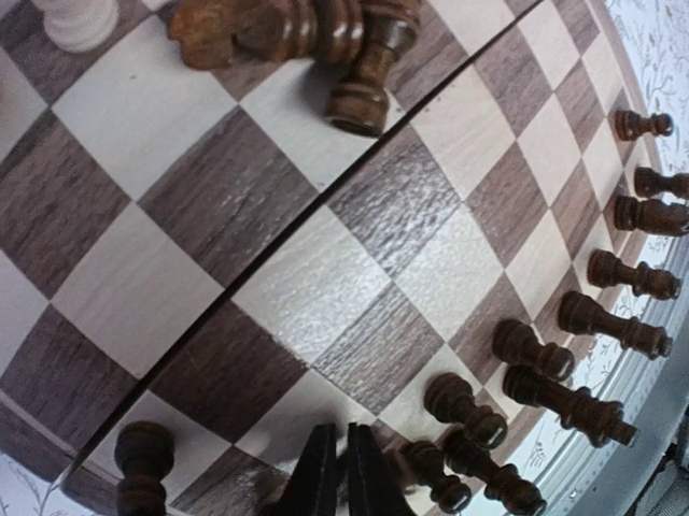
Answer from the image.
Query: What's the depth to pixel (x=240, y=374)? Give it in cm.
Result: 8.3 cm
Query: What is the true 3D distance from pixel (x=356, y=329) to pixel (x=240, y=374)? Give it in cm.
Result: 3.2 cm
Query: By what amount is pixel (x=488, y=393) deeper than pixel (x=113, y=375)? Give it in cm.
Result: 4.9 cm
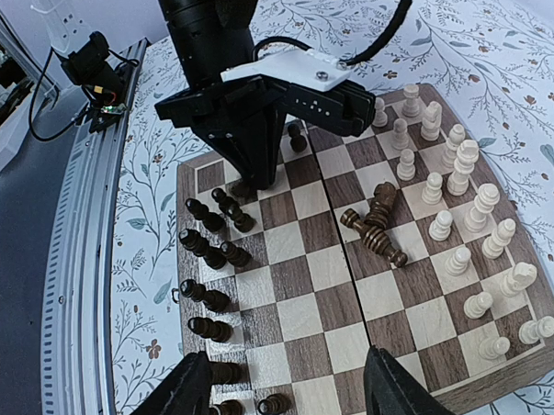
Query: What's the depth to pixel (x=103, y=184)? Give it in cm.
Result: 40.0 cm
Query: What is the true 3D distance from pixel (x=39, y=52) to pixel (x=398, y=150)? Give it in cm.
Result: 84.3 cm
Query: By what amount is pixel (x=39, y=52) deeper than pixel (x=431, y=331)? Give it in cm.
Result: 38.6 cm
